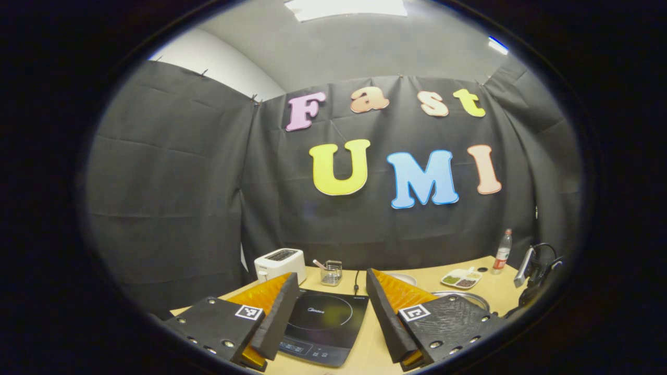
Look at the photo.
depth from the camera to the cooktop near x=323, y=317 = 34.4cm
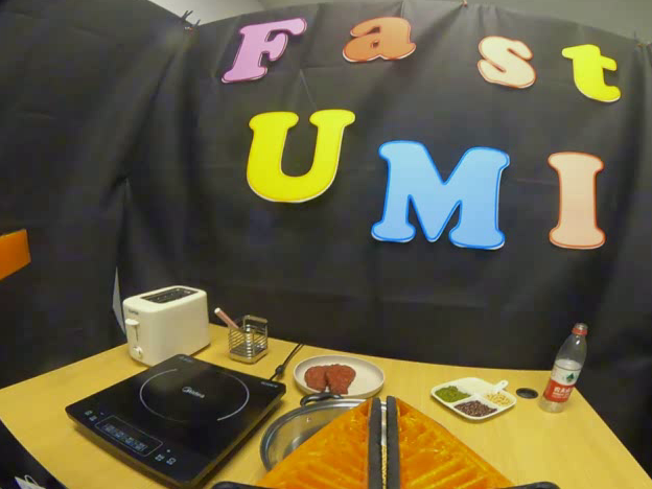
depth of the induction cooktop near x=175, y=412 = 42.9cm
